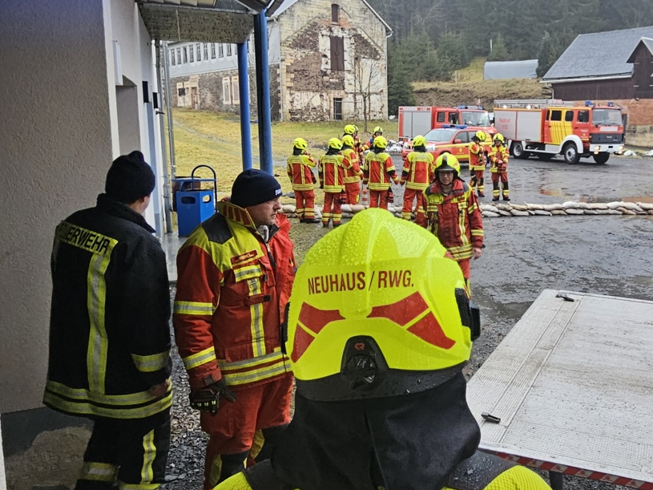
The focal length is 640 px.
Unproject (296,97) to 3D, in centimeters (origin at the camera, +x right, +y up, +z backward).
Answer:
(-133, 829, -3698)

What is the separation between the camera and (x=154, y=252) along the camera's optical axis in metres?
3.41

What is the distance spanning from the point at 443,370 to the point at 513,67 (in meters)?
54.9

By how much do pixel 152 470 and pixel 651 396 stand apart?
8.35 feet

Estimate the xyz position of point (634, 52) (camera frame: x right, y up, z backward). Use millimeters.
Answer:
(19571, 12344, -37066)

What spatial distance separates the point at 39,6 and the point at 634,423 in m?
4.02

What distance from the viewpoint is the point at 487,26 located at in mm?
60099

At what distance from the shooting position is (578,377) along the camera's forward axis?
3407 millimetres

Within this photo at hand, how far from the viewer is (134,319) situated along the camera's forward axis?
133 inches

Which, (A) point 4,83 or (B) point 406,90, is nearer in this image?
(A) point 4,83

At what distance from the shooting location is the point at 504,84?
167 feet

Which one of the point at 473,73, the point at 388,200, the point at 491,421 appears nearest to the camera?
the point at 491,421

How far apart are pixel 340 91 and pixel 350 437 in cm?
3805

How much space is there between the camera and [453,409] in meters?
1.19

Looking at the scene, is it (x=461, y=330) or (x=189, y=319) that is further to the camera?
(x=189, y=319)

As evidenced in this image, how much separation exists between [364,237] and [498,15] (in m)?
64.4

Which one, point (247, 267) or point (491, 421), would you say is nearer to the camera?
point (491, 421)

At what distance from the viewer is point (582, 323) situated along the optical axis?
13.9 ft

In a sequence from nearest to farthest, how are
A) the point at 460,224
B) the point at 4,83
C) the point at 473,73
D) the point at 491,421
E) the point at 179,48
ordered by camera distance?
the point at 491,421 → the point at 4,83 → the point at 460,224 → the point at 179,48 → the point at 473,73

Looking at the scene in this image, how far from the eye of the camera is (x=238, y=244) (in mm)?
3501

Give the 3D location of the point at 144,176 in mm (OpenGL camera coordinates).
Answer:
(-848, 356, -3522)

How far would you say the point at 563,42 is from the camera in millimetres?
53799

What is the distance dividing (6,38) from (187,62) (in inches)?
1148
